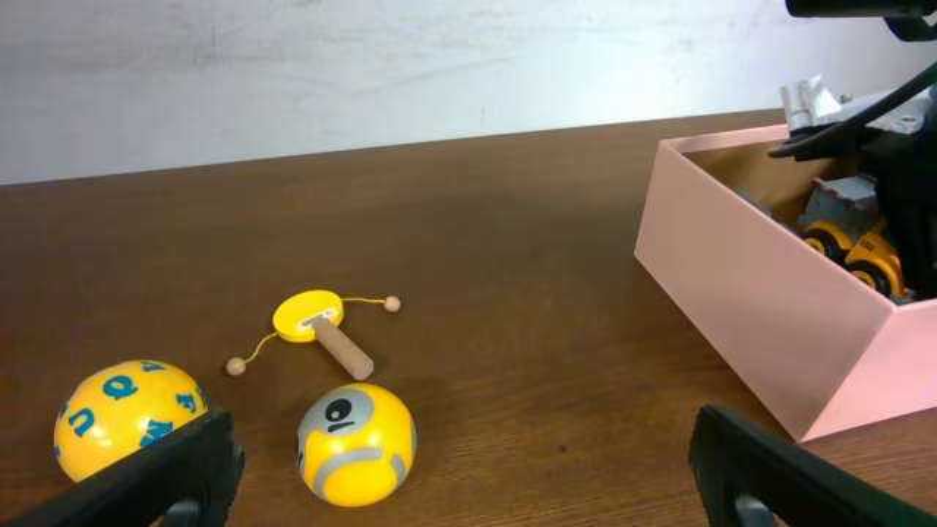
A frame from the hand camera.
<question>quick one: in the image, would the toy vehicle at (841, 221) go down or up to get to the yellow ball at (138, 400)?</question>
<answer>down</answer>
<question>If the yellow ball stays put, which way does the toy vehicle go to reach it, right or left?</question>
<answer>left</answer>
<question>If the gripper picked up the toy vehicle, would it bring it closer to the camera or farther from the camera to place it at the yellow ball?</question>
<answer>closer</answer>
